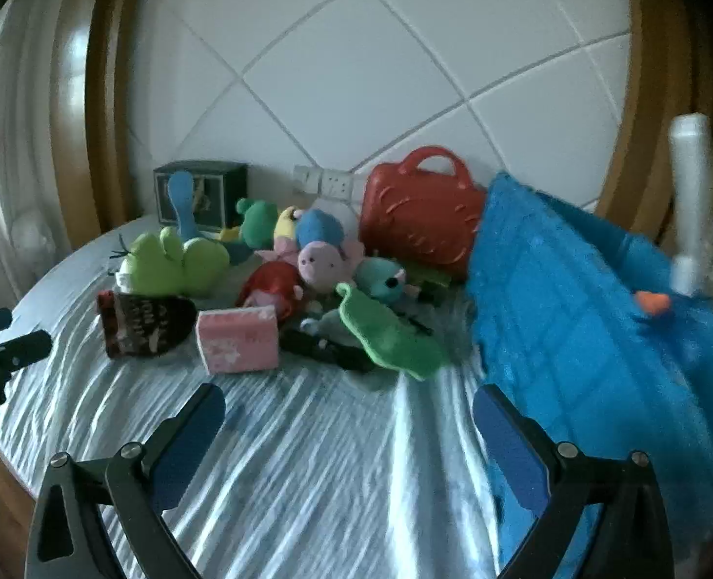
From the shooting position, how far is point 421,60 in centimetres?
55.3

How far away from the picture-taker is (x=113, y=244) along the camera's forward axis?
62.0 cm

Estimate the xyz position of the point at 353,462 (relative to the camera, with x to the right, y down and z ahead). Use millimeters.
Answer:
(-3, 211, 326)

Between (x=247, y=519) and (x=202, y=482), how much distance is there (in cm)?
6.8

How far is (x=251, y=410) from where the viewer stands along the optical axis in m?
0.354

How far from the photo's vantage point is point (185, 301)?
0.465 m

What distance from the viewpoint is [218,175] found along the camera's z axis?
25.74 inches

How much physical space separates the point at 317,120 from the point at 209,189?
0.323 m

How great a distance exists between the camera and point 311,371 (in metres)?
0.428

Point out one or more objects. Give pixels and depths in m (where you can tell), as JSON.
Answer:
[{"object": "white tube", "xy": [689, 198]}, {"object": "pink box", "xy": [238, 338], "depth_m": 0.383}, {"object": "blue bin", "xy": [575, 315], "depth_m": 0.190}]

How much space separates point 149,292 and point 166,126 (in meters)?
0.497

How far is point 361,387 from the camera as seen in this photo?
41.6 cm

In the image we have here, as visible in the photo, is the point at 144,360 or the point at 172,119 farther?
the point at 172,119

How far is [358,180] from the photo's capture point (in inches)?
28.63

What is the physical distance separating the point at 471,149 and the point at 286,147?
1.528 ft

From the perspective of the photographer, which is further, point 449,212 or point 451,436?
point 449,212

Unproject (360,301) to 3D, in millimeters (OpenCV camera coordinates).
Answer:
(5, 17, 439)

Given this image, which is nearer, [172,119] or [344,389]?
[344,389]
